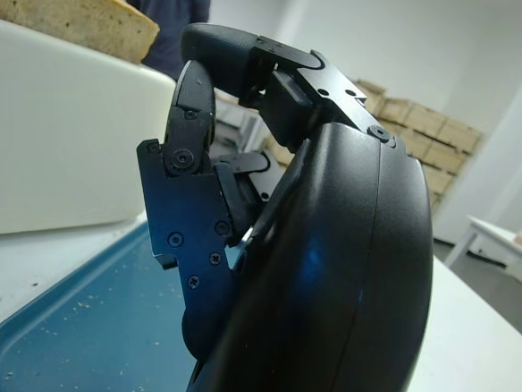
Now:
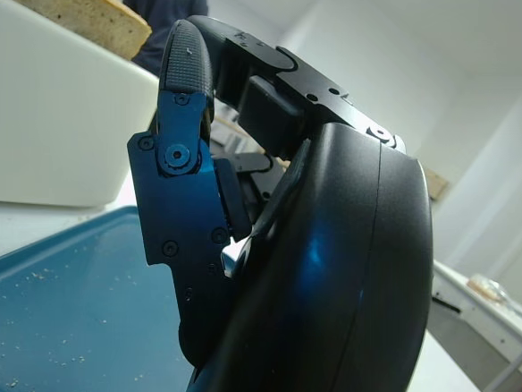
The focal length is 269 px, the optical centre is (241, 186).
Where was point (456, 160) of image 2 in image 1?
[489, 109]
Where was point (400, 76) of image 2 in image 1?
[419, 25]
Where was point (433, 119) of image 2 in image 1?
[460, 67]
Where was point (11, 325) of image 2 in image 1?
[66, 363]
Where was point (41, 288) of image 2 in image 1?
[89, 317]
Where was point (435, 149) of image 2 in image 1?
[465, 99]
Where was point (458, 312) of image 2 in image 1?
[504, 267]
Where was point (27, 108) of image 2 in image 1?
[44, 134]
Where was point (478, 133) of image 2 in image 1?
[511, 76]
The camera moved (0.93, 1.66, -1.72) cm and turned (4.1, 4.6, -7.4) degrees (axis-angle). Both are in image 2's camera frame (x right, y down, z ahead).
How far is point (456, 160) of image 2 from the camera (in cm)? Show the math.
In image 1: (489, 109)
Lens distortion: small
With the camera's turn undone = (489, 109) rotated by (-4.1, -4.6, 7.4) degrees = (455, 162)
Shift in y = 162 − 160 = 2 px, too small to triangulate
Depth by eye ≈ 323.9 cm
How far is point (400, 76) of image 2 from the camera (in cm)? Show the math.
In image 1: (419, 25)
Lens distortion: small
With the camera's turn undone = (419, 25) rotated by (-4.1, -4.6, 7.4) degrees = (400, 78)
Shift in y = 78 − 76 = 2 px, too small to triangulate
Depth by eye ≈ 322.5 cm
